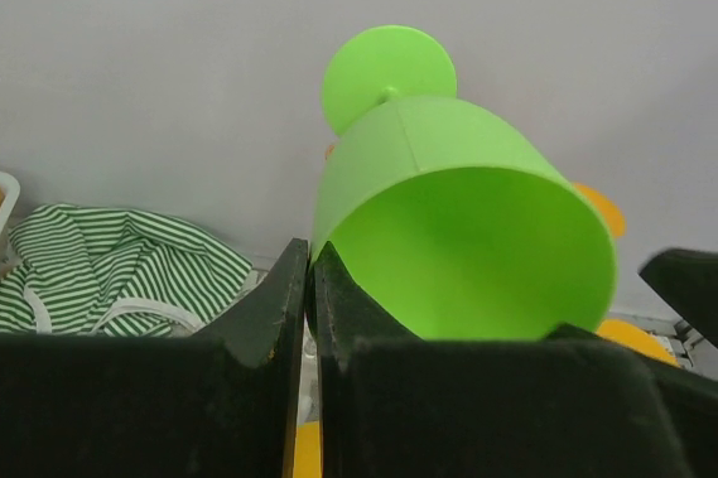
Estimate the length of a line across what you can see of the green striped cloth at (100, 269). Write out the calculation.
Actual size ≈ 29.2 cm
Edge pixels: (15, 268), (247, 272)
Size in the image = √((247 − 15)² + (272 − 268)²) = 232 px
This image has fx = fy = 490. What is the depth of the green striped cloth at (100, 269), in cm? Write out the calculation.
Depth = focal length × actual size ÷ size in the image = 490 × 29.2 ÷ 232 = 61.7 cm
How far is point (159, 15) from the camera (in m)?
0.464
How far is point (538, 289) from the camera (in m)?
0.153
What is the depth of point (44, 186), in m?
0.654
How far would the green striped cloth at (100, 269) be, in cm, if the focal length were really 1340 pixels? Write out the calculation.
Depth = focal length × actual size ÷ size in the image = 1340 × 29.2 ÷ 232 = 168.7 cm
